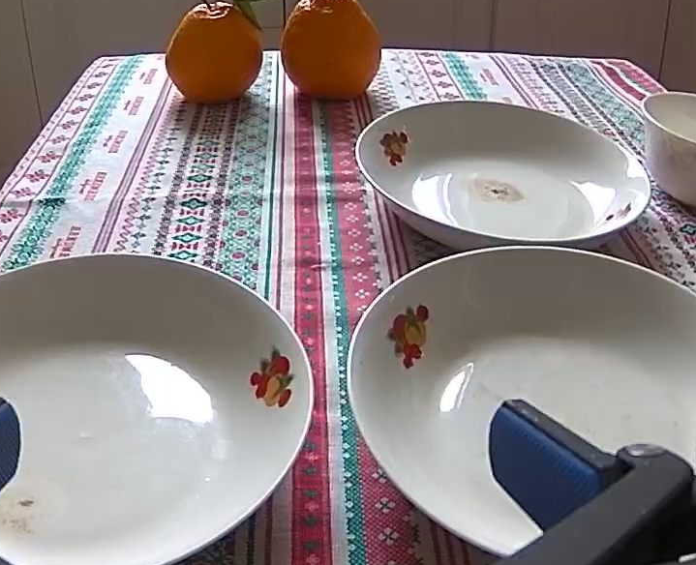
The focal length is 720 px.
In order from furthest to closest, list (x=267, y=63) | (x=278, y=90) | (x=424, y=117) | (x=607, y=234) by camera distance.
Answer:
(x=267, y=63)
(x=278, y=90)
(x=424, y=117)
(x=607, y=234)

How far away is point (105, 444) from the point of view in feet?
0.874

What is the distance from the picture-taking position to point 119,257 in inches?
12.68

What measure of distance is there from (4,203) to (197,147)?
0.143 meters

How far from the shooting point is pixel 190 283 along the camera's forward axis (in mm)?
316

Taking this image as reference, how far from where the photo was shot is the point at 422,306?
0.318 metres

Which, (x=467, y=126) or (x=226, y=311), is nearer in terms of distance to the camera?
(x=226, y=311)

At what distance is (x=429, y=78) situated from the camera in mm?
627

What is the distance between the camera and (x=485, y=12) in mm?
1219

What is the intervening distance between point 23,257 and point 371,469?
234 mm

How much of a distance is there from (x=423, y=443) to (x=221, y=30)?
1.261ft

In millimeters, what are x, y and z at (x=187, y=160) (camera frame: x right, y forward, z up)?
(-109, 481, 84)

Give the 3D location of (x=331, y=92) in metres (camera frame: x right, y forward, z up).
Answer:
(-0.012, 0.561, 0.151)

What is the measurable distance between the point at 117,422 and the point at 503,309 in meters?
0.179

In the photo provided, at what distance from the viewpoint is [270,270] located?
378 mm

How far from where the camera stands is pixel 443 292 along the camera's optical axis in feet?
1.065

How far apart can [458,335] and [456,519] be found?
11.5cm

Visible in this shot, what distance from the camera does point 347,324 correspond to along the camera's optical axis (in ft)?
1.127

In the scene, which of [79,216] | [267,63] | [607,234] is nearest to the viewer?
[607,234]

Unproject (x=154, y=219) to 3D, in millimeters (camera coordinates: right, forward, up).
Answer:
(-114, 416, 37)

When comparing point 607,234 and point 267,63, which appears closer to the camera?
point 607,234

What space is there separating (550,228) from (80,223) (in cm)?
27.9
